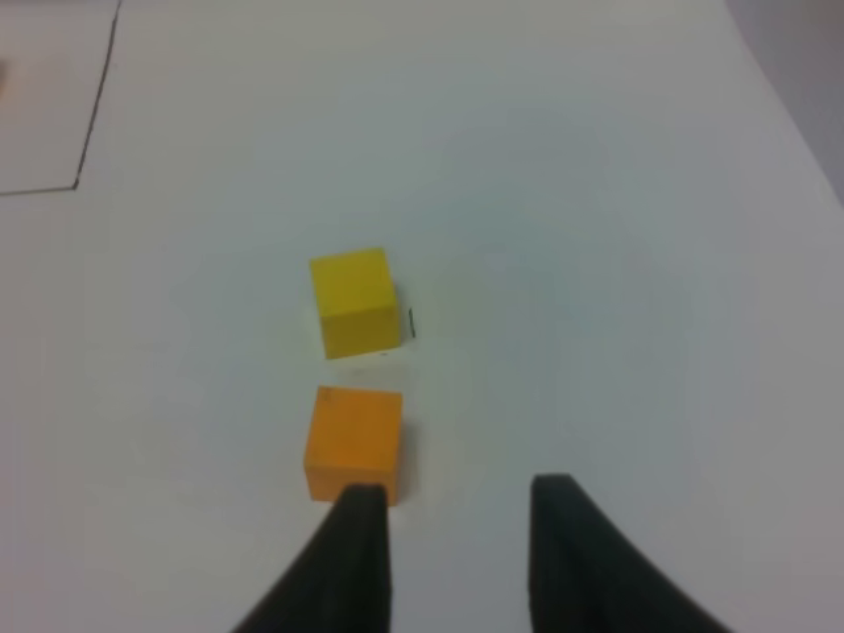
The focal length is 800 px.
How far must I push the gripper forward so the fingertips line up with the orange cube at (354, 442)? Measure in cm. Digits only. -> 21.4
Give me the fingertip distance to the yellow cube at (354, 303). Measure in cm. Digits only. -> 29.3
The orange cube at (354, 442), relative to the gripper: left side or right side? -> left
